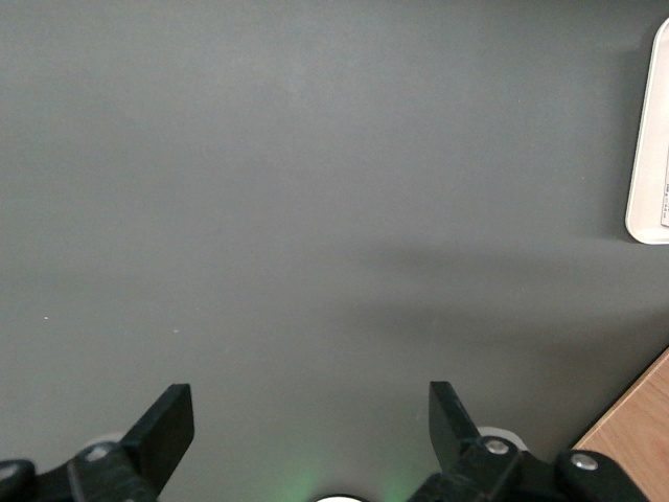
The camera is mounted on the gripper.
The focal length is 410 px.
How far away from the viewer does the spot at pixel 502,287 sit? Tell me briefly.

Looking through the camera, the spot at pixel 502,287 is about 54.6 cm away.

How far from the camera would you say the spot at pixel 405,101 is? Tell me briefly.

Looking through the camera, the spot at pixel 405,101 is about 49.5 cm away.

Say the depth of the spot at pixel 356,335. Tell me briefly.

The spot at pixel 356,335 appears at a camera distance of 58.5 cm.

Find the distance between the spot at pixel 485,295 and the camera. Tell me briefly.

The camera is separated from the spot at pixel 485,295 by 55.1 cm.

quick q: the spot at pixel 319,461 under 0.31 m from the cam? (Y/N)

N

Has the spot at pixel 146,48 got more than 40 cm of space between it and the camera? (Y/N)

Y

